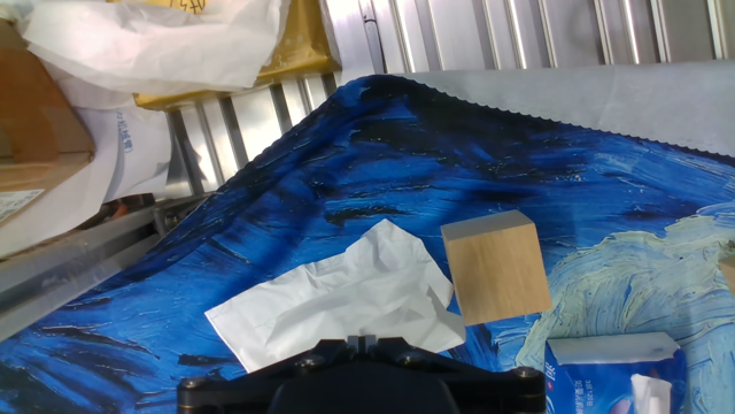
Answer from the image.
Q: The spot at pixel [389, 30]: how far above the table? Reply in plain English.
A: It's 0.000 m up.
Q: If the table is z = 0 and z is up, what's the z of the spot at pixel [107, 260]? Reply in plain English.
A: Its height is 0.098 m.
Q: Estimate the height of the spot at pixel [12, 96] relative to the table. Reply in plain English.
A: It's 0.063 m up.
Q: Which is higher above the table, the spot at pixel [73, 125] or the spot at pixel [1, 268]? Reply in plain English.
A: The spot at pixel [1, 268] is higher.
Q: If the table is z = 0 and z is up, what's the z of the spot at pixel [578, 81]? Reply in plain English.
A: Its height is 0.023 m.
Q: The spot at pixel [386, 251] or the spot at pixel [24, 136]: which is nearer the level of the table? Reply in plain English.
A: It's the spot at pixel [386, 251].
